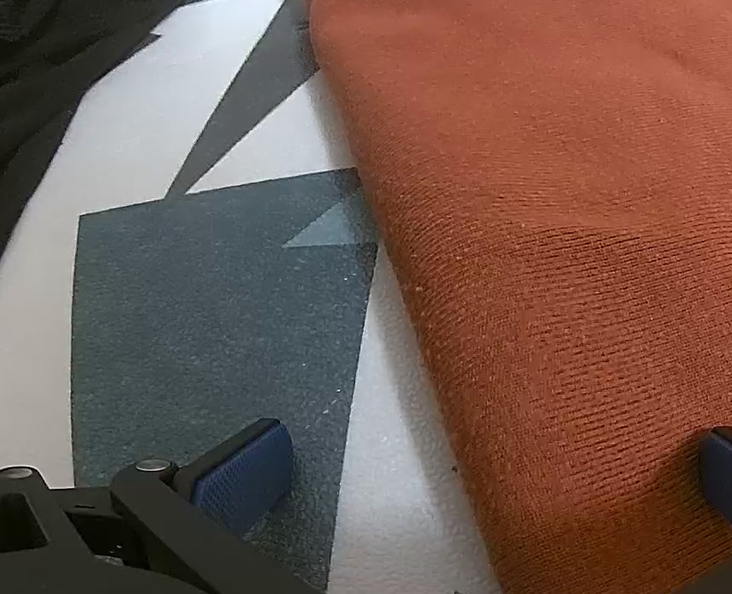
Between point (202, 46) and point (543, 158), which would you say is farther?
point (202, 46)

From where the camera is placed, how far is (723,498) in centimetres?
10.9

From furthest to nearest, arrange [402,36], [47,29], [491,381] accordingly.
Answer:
[47,29] → [402,36] → [491,381]

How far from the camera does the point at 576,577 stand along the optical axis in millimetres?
118

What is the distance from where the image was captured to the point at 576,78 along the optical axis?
20.0 cm

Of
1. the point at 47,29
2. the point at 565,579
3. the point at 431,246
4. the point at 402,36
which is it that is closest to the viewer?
the point at 565,579

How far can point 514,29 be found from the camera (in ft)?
0.718

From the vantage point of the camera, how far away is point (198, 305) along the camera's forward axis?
19.8 cm

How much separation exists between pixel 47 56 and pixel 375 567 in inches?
10.74

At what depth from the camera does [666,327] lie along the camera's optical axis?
145mm

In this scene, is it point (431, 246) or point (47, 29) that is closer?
point (431, 246)

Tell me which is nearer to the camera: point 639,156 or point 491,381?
point 491,381

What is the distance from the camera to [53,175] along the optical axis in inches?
9.74

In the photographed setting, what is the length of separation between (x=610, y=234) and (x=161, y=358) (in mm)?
135

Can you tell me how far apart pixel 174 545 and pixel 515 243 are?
113mm

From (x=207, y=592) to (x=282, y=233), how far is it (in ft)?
0.502

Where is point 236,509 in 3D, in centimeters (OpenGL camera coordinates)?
(-2.7, -4.1, -11.9)

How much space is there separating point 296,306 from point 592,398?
9.4cm

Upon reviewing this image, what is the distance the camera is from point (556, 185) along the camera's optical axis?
0.560ft

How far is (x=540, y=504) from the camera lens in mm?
129

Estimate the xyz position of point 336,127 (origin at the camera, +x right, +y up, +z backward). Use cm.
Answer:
(-1.3, 6.6, -24.6)

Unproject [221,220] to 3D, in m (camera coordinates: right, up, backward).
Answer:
(-0.052, 0.026, -0.220)

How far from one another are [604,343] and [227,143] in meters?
0.168
